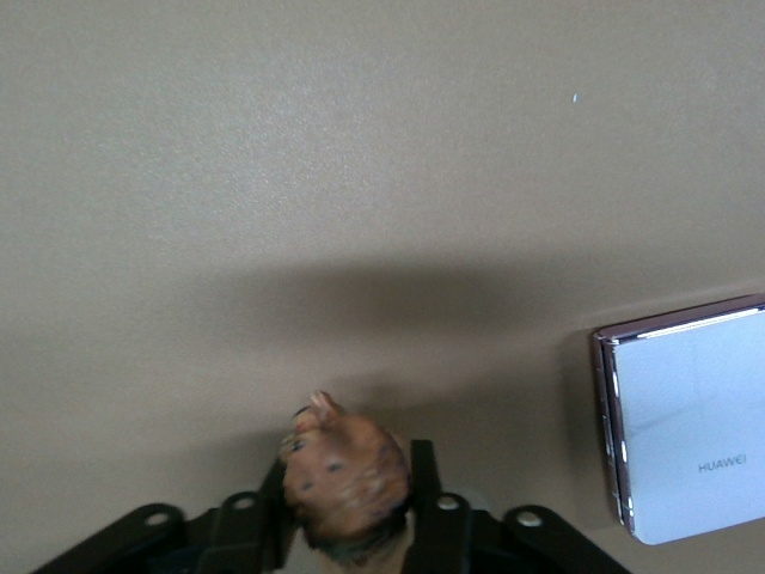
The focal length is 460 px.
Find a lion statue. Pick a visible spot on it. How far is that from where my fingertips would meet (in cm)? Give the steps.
Where the fingertips would meet: at (357, 467), depth ≈ 16.4 cm
Lion statue: at (343, 477), depth ≈ 11.9 cm
Ahead = object depth − fingertip depth = 11.9 − 16.4 = -4.5 cm
Right of the fingertips ≈ -0.1 cm
Down from the fingertips ≈ -1.5 cm
Total distance = √(ahead² + right² + down²) = √((-4.5)² + (-0.1)² + (-1.5)²) = 4.7 cm
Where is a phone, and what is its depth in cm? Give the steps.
Location: (693, 419)
Opposite edges: (674, 311), (709, 531)
Apparent span = √((709 − 674)² + (531 − 311)²) = 223 px
True span ≈ 8.5 cm
Distance = focal length × true span / apparent span = 460 × 8.5 / 223 = 17.5 cm
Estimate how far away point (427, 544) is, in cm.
9.4
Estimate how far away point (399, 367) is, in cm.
17.6
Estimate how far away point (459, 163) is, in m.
0.165
